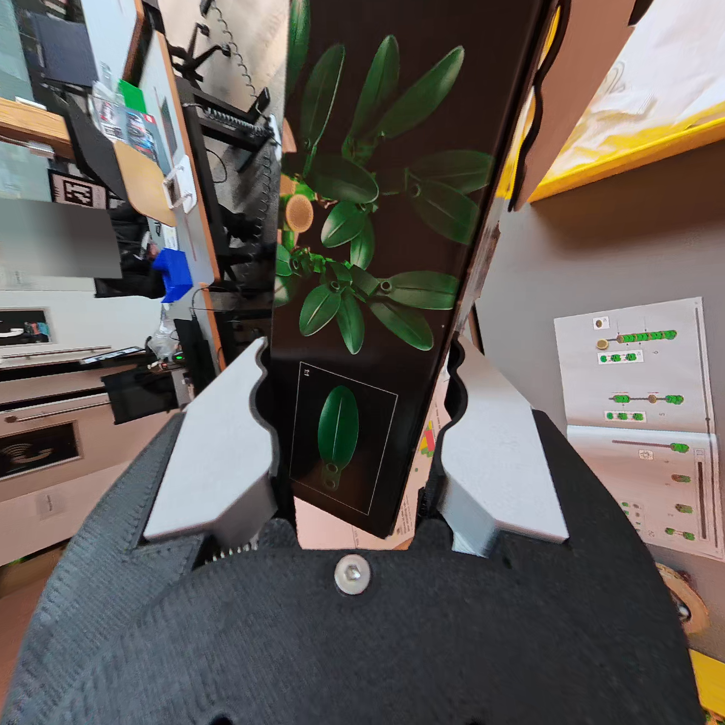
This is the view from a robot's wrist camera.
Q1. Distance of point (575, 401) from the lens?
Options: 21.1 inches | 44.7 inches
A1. 21.1 inches

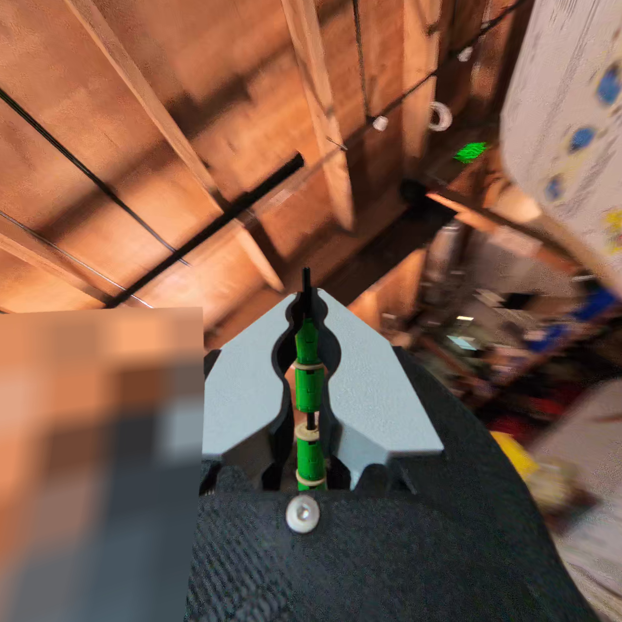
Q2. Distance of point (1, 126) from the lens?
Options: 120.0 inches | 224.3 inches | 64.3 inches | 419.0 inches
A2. 64.3 inches

